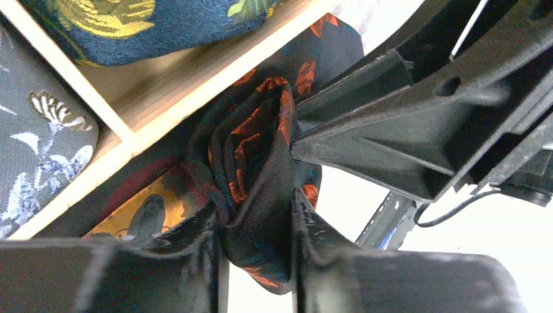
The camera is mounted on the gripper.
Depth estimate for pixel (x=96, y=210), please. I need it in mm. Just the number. 126
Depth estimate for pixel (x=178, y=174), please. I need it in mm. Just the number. 147
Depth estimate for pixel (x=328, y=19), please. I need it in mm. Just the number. 181
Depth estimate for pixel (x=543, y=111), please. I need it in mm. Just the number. 105
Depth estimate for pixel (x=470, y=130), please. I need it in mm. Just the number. 120
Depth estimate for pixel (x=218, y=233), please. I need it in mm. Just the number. 88
